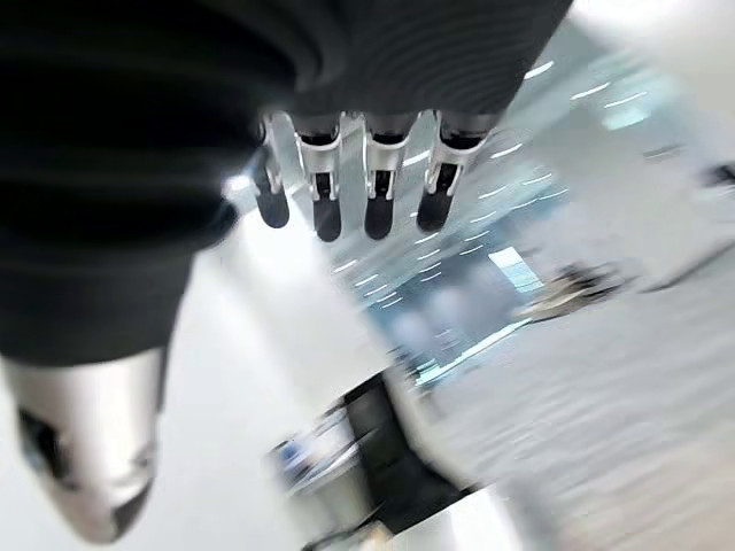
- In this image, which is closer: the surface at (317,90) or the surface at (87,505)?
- the surface at (317,90)
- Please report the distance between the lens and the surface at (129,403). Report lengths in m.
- around 0.083m
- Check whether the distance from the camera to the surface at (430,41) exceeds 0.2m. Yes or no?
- no
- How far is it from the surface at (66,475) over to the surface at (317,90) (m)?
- around 0.108m
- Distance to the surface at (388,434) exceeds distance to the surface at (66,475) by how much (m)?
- around 0.993m
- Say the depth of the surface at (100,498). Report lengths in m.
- around 0.107m
